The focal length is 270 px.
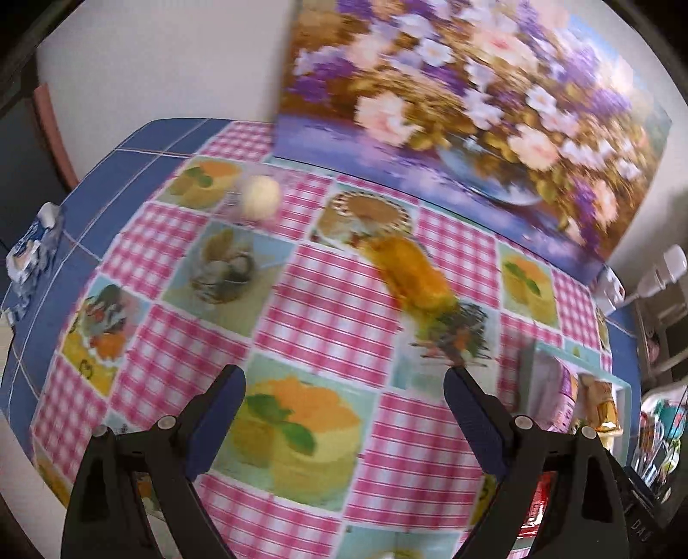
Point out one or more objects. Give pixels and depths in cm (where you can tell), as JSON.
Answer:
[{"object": "small pale round jelly cup", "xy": [259, 199], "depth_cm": 26.8}, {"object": "blue-white packet", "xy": [32, 249]}, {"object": "yellow-orange wrapped snack", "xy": [408, 275], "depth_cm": 24.4}]

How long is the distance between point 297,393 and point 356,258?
15.3cm

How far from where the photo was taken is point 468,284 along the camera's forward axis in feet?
0.95

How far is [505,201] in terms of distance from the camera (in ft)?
1.00

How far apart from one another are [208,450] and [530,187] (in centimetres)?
42.2

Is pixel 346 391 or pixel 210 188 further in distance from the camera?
pixel 210 188

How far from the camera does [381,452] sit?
0.638ft

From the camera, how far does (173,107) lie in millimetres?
405

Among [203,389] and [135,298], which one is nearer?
[203,389]

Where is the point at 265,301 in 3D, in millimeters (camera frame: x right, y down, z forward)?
(-75, 6, 247)

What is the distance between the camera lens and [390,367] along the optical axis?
0.23 m

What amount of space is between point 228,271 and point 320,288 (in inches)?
3.91

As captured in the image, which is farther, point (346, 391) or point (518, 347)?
point (518, 347)

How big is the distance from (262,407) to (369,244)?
20.3 centimetres

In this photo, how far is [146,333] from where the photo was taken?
212 mm

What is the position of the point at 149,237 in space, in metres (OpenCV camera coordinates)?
(-0.247, -0.074, 0.265)

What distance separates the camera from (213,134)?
38.6cm

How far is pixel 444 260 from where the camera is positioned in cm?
30.0
